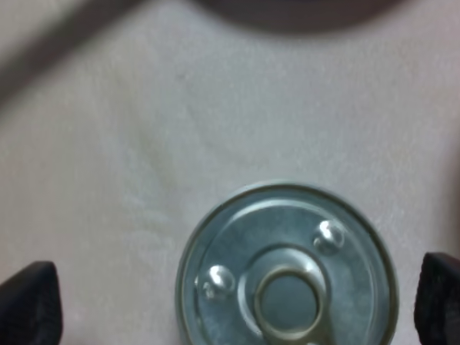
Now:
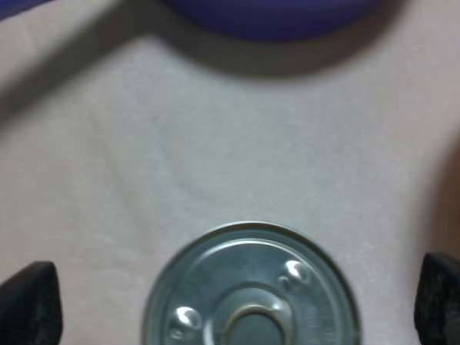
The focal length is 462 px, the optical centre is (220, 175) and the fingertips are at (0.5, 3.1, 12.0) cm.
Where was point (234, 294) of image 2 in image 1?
[267, 255]
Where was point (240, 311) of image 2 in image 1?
[273, 272]
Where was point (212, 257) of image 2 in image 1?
[245, 218]
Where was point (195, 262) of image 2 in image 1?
[227, 222]
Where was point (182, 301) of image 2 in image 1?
[216, 260]
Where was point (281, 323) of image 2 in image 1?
[315, 284]
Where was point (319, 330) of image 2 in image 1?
[354, 293]
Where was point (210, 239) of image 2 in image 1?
[241, 199]
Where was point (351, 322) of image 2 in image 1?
[387, 286]
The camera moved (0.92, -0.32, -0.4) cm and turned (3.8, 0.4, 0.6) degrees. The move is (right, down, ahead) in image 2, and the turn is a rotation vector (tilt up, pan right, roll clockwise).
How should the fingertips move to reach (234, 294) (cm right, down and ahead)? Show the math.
Same point in image 1: (267, 255)
Lens distortion: small
Without the rotation = (267, 255) rotated by (-3.8, -0.4, -0.6) degrees = (265, 286)
Parallax in x = 265 - 234 = 31 px
Pixels from centre = 265 - 220 = 45 px
Depth = (focal length * move right - pixels from centre * move ahead) / parallax = (462 * 0.92 - 45 * (-0.4)) / 31 = (425.04 - (-18)) / 31 = 443.04 / 31 = 14.3 cm
Right of the camera = (x - centre x) * depth / focal length = (234 - 220) * 14.3 / 462 = 0.4 cm
Down from the camera = (y - centre y) * depth / focal length = (294 - 175) * 14.3 / 462 = 3.7 cm
Offset = (right, down, depth) - fingertips = (0.4, 3.7, 14.3) - (0.5, 3.1, 12.0) = (-0.1, 0.6, 2.3) cm
Is that point where the fingertips would close? no
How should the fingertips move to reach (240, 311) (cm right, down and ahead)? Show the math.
Same point in image 1: (273, 272)
Lens distortion: small
Without the rotation = (273, 272) rotated by (-3.8, -0.4, -0.6) degrees = (272, 304)
Parallax in x = 272 - 240 = 32 px
Pixels from centre = 272 - 220 = 52 px
Depth = (focal length * move right - pixels from centre * move ahead) / parallax = (462 * 0.92 - 52 * (-0.4)) / 32 = (425.04 - (-20.8)) / 32 = 445.84 / 32 = 13.9 cm
Right of the camera = (x - centre x) * depth / focal length = (240 - 220) * 13.9 / 462 = 0.6 cm
Down from the camera = (y - centre y) * depth / focal length = (311 - 175) * 13.9 / 462 = 4.1 cm
Offset = (right, down, depth) - fingertips = (0.6, 4.1, 13.9) - (0.5, 3.1, 12.0) = (0.1, 1.0, 1.9) cm
Is that point where the fingertips would close? maybe
